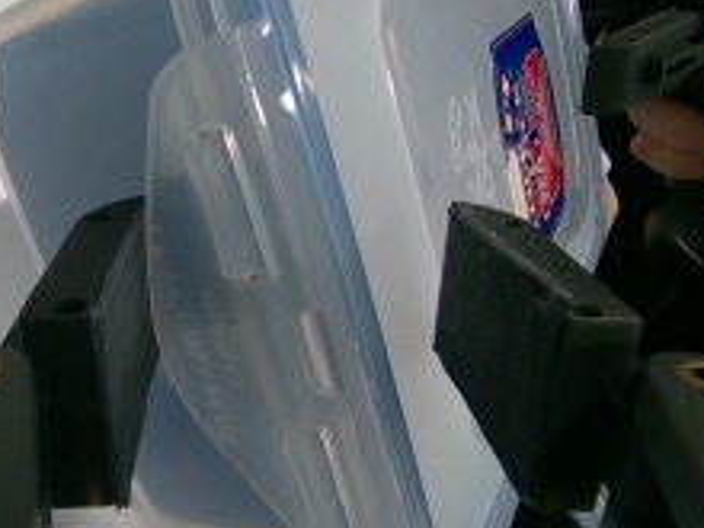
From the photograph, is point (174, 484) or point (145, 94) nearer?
point (145, 94)

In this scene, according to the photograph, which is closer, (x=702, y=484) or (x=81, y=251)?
(x=702, y=484)

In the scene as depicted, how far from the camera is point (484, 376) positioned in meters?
0.094

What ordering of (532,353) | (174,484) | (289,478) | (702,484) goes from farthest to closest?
(174,484) > (289,478) > (532,353) > (702,484)

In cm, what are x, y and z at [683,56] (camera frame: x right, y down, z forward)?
(10.2, -6.5, 23.3)

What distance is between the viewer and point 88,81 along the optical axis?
0.097 meters

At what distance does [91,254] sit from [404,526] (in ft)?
0.197

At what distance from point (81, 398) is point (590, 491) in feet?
0.197

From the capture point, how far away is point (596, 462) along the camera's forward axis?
0.084m

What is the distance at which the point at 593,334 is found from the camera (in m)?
0.076

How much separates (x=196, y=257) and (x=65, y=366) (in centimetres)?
2.7

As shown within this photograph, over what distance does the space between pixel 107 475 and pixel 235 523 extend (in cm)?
5.7

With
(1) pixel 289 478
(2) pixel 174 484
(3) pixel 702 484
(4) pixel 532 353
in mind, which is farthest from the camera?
(2) pixel 174 484

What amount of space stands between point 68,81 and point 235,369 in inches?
1.93

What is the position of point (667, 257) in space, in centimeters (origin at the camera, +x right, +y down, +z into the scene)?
(18.1, -0.3, 43.3)

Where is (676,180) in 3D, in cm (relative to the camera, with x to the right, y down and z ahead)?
(14.1, -3.7, 32.9)

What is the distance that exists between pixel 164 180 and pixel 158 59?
0.053 feet

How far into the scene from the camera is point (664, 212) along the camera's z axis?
1.396 feet

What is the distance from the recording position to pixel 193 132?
0.285 feet

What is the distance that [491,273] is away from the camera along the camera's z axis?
0.093 metres

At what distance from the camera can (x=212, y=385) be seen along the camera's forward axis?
102mm

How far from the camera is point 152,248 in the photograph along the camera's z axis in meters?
0.098

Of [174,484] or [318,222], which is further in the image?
[174,484]
